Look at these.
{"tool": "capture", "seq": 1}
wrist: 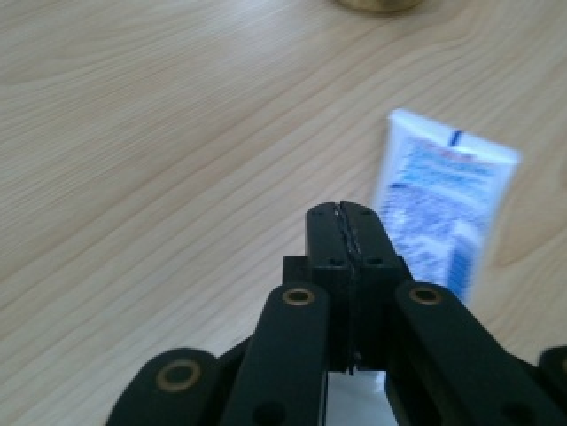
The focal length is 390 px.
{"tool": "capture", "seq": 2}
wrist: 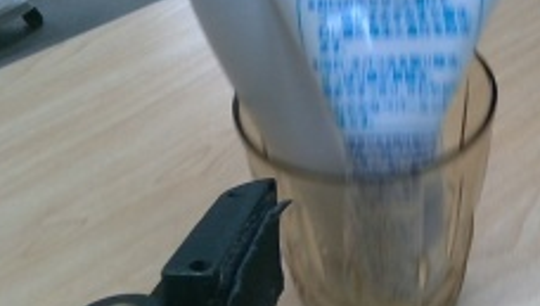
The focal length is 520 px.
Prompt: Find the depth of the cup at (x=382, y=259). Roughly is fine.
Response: The image puts the cup at (x=382, y=259) at a depth of 169 mm.

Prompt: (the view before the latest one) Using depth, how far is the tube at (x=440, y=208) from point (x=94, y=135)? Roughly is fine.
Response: The straight-line distance between the tube at (x=440, y=208) and point (x=94, y=135) is 165 mm.

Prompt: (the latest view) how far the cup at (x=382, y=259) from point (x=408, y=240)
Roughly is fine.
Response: A straight line from the cup at (x=382, y=259) to point (x=408, y=240) would be 11 mm long.

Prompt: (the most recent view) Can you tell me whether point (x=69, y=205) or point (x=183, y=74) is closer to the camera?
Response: Out of point (x=69, y=205) and point (x=183, y=74), closest to the camera is point (x=69, y=205).

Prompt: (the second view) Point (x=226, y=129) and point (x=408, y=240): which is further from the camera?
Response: Checking point (x=226, y=129) against point (x=408, y=240), the farther from the camera turns out to be point (x=226, y=129).

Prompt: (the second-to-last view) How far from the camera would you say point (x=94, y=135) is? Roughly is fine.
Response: Point (x=94, y=135) is at a depth of 193 mm.

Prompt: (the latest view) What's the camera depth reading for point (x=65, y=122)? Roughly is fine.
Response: Point (x=65, y=122) sits 346 mm from the camera.

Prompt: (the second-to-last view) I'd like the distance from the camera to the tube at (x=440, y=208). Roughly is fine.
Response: The distance from the camera to the tube at (x=440, y=208) is 142 mm.

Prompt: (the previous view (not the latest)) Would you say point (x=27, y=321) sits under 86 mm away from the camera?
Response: No

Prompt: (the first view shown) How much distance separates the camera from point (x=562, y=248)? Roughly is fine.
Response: The estimated depth of point (x=562, y=248) from the camera is 161 mm.

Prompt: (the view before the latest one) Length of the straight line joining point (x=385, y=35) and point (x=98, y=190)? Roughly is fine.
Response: Taking depth into account, point (x=385, y=35) and point (x=98, y=190) are 174 mm apart.

